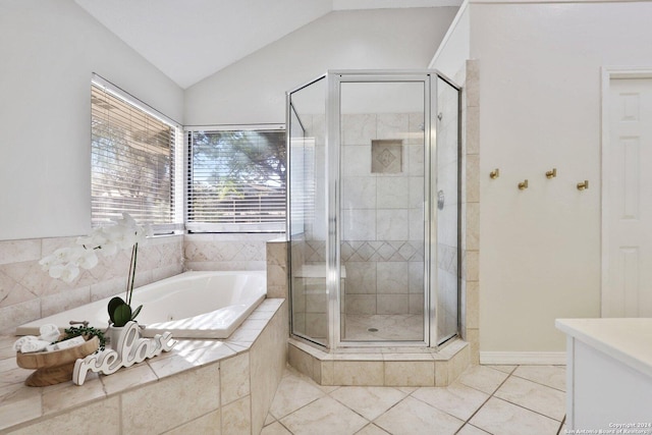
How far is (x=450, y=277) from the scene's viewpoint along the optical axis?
2004 mm

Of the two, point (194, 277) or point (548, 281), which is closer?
point (548, 281)

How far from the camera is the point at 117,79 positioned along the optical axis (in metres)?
2.07

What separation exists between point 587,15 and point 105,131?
326cm

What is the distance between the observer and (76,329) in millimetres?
1068

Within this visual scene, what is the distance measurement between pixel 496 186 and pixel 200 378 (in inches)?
77.3

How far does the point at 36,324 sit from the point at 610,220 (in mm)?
3293

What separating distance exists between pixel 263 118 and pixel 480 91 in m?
1.85

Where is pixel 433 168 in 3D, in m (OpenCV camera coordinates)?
(0.67, -0.31, 1.84)

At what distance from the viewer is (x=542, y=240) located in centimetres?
193

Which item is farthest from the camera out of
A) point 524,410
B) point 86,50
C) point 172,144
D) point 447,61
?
point 172,144

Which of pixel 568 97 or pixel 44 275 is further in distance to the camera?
pixel 568 97

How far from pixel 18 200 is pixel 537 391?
9.47ft

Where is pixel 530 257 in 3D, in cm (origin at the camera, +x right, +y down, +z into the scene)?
(134, 26, 194)

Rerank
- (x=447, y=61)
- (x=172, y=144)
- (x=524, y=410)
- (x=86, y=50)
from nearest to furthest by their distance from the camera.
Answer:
(x=524, y=410) < (x=86, y=50) < (x=447, y=61) < (x=172, y=144)

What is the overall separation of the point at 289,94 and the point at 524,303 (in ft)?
7.03

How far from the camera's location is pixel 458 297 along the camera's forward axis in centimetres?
203

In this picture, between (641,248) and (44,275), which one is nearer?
(44,275)

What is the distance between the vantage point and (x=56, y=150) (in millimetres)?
1624

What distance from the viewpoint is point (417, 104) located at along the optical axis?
1926 millimetres

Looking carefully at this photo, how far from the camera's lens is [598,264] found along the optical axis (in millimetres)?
1913

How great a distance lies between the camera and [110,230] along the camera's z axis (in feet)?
3.42

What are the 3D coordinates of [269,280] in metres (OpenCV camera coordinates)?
(-0.39, 0.43, 2.03)
